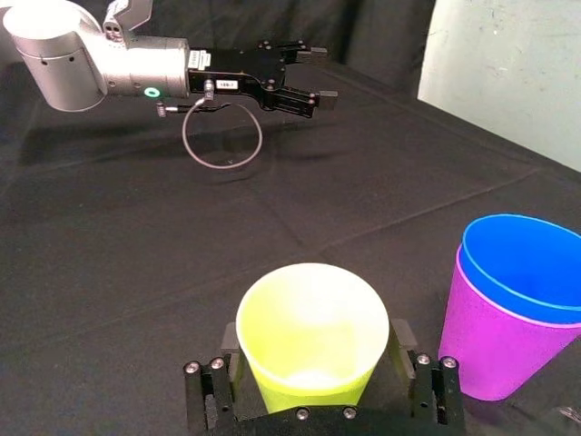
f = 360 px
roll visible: NO
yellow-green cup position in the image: (313,327)
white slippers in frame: NO
